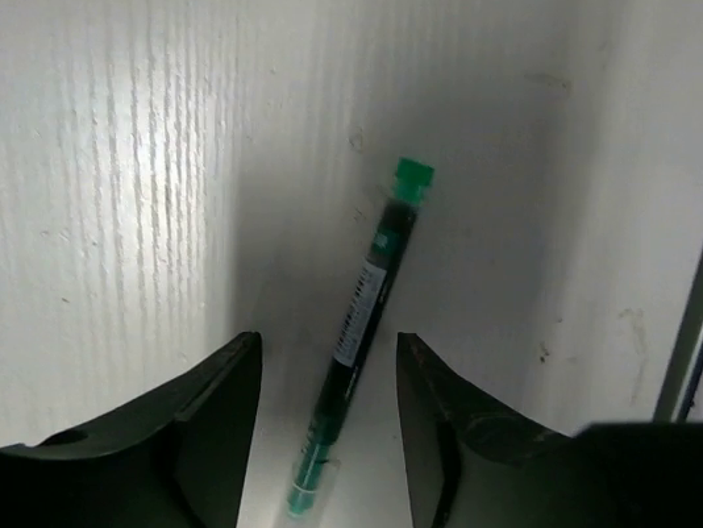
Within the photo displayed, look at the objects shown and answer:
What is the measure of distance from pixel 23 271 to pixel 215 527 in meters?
0.088

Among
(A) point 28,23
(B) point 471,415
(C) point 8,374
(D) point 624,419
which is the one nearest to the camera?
(B) point 471,415

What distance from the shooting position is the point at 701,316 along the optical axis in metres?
0.163

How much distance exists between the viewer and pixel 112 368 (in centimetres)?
14.7

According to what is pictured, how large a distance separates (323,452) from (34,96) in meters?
0.127

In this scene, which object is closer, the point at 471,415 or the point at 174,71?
the point at 471,415

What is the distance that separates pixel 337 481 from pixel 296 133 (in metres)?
0.110

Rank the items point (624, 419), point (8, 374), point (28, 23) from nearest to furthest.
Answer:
point (28, 23), point (8, 374), point (624, 419)

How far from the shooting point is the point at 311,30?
12.8cm

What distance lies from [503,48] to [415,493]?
0.360 ft

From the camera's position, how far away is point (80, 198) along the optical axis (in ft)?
0.436

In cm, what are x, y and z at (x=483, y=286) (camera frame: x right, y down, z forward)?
(3.9, 0.7, 15.2)

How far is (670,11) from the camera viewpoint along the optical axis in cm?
13.5

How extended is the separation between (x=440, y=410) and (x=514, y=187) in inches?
3.12

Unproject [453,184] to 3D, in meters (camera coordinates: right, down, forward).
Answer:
(0.028, -0.021, 0.142)

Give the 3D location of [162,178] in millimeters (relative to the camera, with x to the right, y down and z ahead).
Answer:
(-49, -22, 134)

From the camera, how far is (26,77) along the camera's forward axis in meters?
0.124

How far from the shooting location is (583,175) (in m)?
0.145

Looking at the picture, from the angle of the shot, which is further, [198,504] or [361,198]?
[361,198]

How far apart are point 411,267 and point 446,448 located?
3.02 inches

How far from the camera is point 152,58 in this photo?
12.6cm

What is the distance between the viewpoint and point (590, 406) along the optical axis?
0.168m

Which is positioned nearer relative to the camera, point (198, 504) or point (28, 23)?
point (198, 504)
